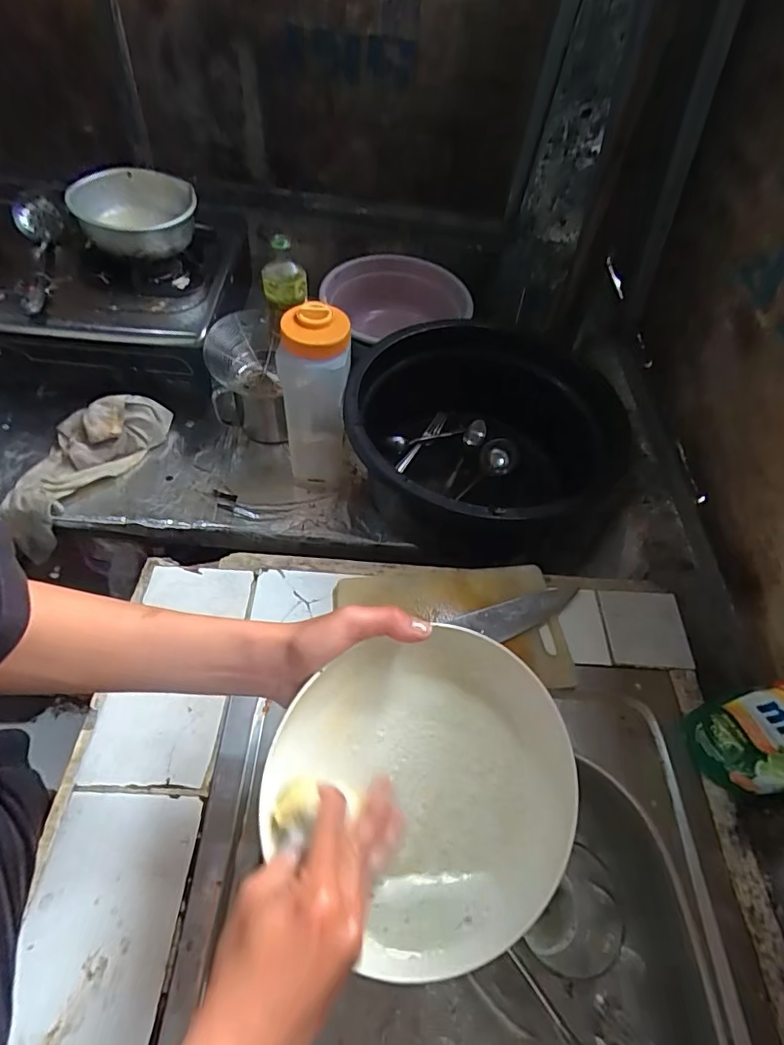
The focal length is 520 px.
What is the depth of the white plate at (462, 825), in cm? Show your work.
Edge pixels: (433, 625), (431, 982)
Actual size ≈ 25.1 cm
Size in the image = √((433 - 431)² + (982 - 625)²) = 357 px
Distance from the camera = focal length · actual size / size in the image = 520 · 25.1 / 357 = 36.6 cm
